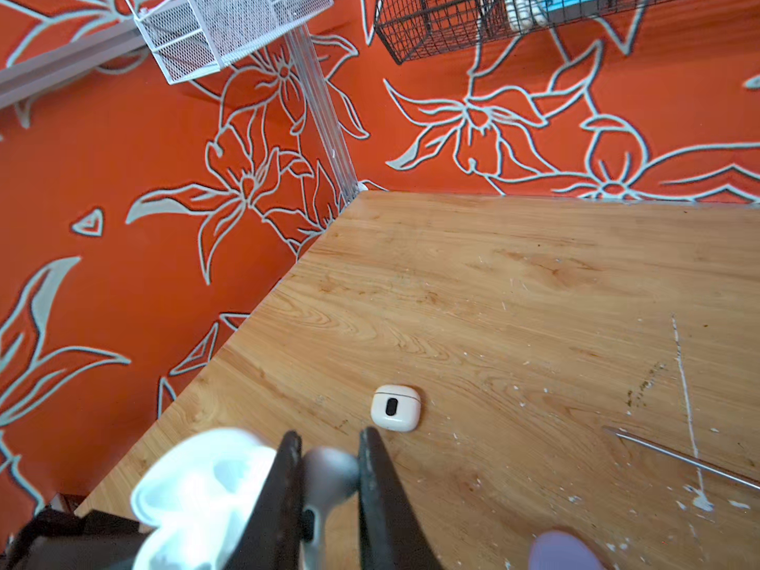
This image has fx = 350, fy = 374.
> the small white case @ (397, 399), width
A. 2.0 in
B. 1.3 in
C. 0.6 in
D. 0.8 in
A
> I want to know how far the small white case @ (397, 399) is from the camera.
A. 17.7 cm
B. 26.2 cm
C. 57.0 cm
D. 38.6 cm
D
